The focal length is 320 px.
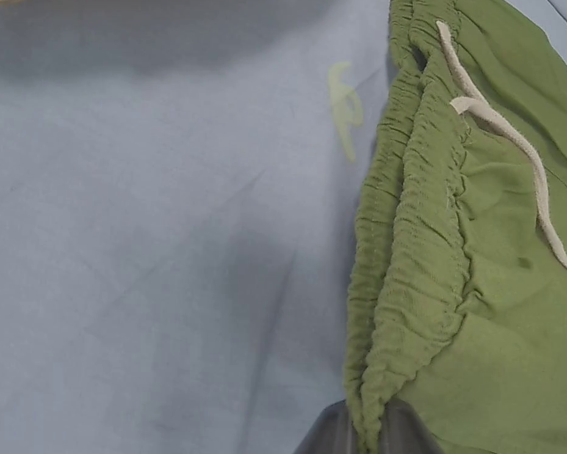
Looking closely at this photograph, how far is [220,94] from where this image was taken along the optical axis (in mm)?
124

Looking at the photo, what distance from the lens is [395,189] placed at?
11.5 cm

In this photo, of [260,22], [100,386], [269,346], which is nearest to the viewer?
[100,386]

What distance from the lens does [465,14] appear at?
0.154 metres

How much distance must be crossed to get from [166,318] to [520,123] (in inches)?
9.00

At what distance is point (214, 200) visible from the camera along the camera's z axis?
0.374 feet

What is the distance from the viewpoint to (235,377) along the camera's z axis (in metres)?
0.101

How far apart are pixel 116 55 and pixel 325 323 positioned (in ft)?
0.432

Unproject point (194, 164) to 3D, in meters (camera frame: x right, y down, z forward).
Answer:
(-0.032, -0.022, 0.114)

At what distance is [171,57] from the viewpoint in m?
0.120

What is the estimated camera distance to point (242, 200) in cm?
11.7

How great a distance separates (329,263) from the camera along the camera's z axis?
123mm

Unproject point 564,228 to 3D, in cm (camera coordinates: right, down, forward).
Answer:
(21.4, -0.1, 18.1)

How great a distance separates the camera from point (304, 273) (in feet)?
0.389

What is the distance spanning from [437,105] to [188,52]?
10.9cm

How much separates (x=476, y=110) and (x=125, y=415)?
7.81 inches

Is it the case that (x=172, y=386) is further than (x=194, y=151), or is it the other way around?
(x=194, y=151)

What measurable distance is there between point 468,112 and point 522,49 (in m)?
0.091

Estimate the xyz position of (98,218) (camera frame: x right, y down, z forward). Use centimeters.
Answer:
(-6.1, -0.3, 9.9)

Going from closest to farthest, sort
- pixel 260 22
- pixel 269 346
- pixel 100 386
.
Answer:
pixel 100 386 < pixel 269 346 < pixel 260 22

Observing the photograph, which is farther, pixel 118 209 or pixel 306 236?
pixel 306 236

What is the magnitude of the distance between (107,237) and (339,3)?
170mm

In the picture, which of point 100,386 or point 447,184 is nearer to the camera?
point 100,386
